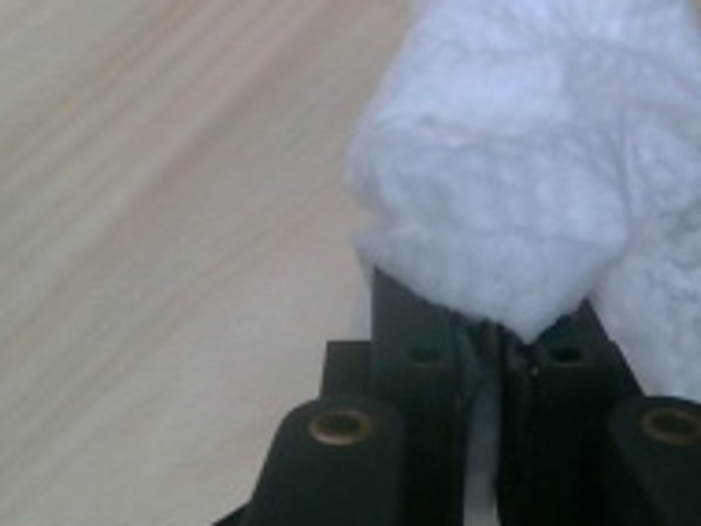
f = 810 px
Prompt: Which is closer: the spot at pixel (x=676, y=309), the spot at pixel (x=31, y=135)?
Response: the spot at pixel (x=676, y=309)

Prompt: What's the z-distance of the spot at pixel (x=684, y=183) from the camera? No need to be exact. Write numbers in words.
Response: four inches

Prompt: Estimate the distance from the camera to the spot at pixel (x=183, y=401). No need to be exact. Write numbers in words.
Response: six inches

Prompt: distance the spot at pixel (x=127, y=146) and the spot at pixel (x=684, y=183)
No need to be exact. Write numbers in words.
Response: five inches

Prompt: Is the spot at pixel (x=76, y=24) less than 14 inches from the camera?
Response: yes

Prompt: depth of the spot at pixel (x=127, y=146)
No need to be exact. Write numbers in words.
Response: seven inches

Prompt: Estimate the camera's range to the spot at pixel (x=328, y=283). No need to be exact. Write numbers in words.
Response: seven inches

